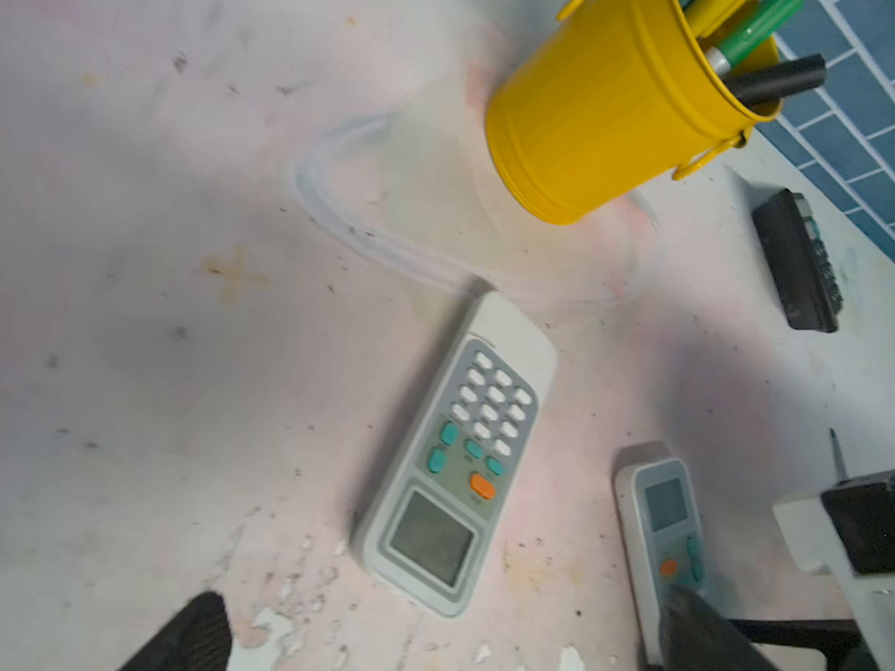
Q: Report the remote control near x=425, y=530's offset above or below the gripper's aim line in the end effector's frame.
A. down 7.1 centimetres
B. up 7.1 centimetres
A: A
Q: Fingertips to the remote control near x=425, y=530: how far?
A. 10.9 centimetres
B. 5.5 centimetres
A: A
